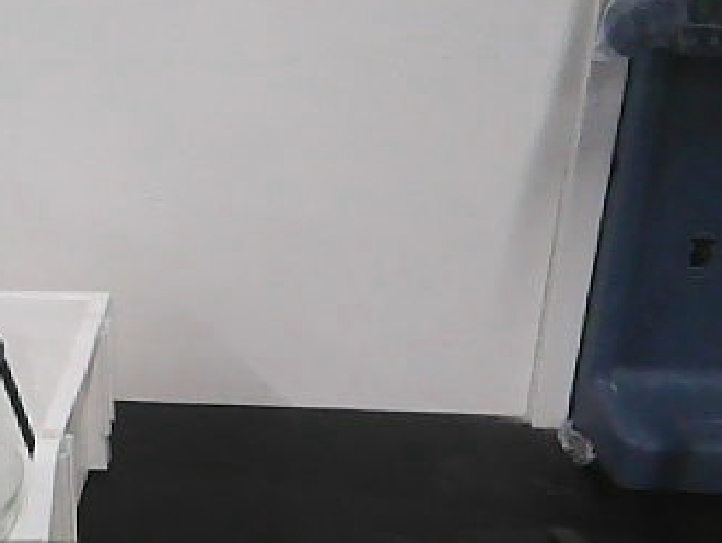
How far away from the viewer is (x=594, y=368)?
744 millimetres

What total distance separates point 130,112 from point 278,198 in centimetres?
11.2

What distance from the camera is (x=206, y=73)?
68.9 cm

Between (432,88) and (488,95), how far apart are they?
0.04 meters

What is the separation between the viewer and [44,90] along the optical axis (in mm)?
687

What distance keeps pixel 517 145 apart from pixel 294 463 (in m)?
0.26

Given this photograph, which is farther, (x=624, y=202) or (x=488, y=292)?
(x=488, y=292)

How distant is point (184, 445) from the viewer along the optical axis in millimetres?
725

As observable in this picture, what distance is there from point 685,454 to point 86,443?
36.9 centimetres

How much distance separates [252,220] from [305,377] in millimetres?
126

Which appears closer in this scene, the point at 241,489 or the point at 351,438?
the point at 241,489

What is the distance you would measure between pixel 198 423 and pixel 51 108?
23.8 centimetres

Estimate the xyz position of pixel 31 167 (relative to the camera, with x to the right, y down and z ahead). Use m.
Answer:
(-0.218, -0.069, 0.705)

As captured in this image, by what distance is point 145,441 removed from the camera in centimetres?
72.6

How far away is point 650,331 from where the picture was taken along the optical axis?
0.74 meters

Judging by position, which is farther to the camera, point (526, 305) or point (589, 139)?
point (526, 305)

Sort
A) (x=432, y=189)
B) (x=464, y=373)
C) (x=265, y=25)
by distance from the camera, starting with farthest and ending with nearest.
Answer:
(x=464, y=373)
(x=432, y=189)
(x=265, y=25)

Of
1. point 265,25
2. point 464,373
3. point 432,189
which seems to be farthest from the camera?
point 464,373

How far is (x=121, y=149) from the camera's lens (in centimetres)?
70.4

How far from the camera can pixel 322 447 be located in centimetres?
73.5

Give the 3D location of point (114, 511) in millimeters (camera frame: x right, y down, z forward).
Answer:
(-151, 148, 649)

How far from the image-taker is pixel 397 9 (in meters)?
0.68

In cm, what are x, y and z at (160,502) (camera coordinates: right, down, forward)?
(-12.5, 14.5, 66.2)
